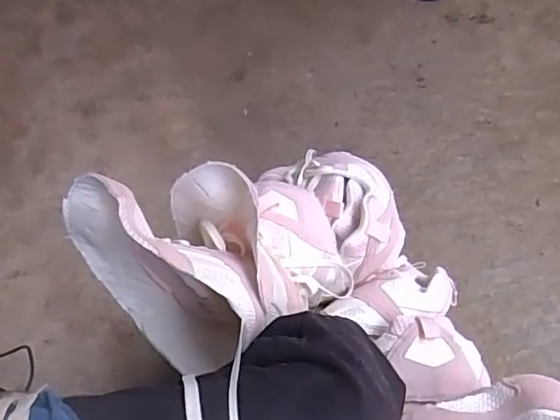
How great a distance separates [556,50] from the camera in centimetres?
113.3

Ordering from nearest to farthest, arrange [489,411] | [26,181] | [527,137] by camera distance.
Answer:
1. [489,411]
2. [26,181]
3. [527,137]

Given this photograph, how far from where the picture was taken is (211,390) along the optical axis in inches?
13.92

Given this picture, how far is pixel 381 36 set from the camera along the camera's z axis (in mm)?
1073

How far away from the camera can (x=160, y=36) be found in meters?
1.10

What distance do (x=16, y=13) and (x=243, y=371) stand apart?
3.363 ft

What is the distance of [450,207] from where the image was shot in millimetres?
912

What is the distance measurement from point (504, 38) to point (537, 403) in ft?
3.06

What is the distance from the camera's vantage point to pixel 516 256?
86.9 centimetres

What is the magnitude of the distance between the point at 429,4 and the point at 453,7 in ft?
0.16

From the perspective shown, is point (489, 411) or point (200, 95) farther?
point (200, 95)

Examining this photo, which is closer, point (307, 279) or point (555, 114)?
point (307, 279)

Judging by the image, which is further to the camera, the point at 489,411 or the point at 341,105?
the point at 341,105

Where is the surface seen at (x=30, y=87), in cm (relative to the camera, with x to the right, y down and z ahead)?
(-44.3, -21.7, 98.1)

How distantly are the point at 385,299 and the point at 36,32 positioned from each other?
2.840 ft

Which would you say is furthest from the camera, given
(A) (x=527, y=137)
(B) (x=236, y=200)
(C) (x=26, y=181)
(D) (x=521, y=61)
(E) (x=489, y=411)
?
(D) (x=521, y=61)

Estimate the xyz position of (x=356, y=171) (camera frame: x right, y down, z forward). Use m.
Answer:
(0.082, -0.042, 0.597)

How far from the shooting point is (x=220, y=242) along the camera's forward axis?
1.676 feet

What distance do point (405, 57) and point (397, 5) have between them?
0.16m

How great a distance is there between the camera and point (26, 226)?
2.799 feet

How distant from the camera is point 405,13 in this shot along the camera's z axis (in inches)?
46.37

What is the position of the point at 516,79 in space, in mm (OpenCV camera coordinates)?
(460, -254, 1078)

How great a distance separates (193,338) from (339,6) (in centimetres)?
91.6
